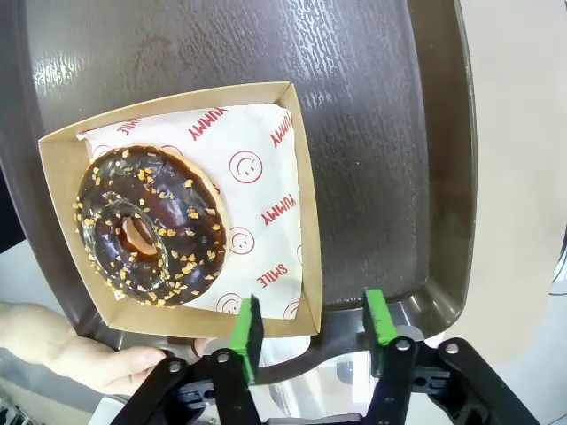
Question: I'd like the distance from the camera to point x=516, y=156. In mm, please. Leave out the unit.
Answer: 360

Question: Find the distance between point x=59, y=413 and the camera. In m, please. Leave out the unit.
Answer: 2.713

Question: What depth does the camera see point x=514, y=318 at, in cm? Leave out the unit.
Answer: 46.8

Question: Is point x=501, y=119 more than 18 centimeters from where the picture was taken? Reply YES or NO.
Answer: YES

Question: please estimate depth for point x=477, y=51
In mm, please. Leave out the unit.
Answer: 315

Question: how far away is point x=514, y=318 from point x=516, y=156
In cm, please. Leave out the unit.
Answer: 31.4

